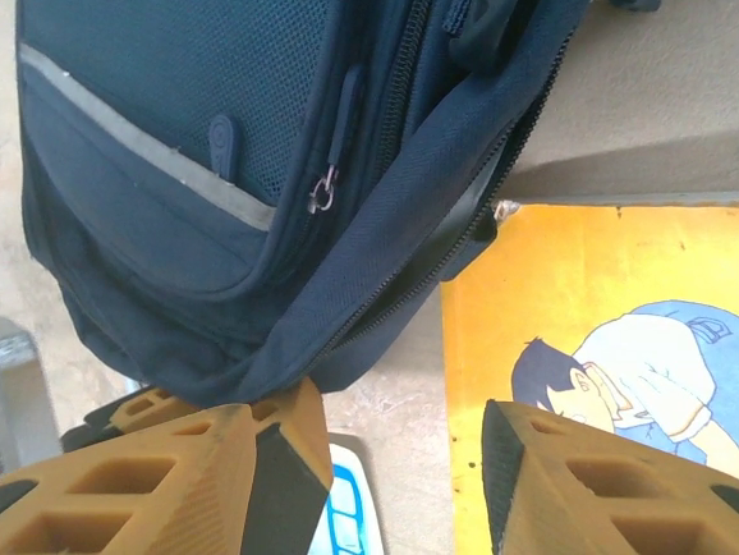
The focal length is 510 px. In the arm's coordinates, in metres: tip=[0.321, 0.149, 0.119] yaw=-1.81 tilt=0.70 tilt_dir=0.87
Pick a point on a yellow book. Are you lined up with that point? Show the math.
Yellow book: pixel (628, 321)
Going straight down, the gripper lands at: (541, 308)
Error right in the picture ≈ 0.026 m
Error up in the picture ≈ 0.000 m
Picture right, in the arm's axes = (cos(yaw), sin(yaw)) = (cos(-1.81), sin(-1.81)) = (-0.237, -0.972)
Picture up, in the arm's axes = (-sin(yaw), cos(yaw)) = (0.972, -0.237)
Move = error right * picture right + error up * picture up = 0.026 * (-0.237, -0.972) + 0.000 * (0.972, -0.237) = (-0.006, -0.025) m
Target = tip + move = (0.321, 0.149) + (-0.006, -0.025) = (0.315, 0.124) m
Distance to move = sqrt((-0.006)^2 + (-0.025)^2) = 0.026 m
Lined up (within 0.02 m)? 0.026 >= 0.02, so no
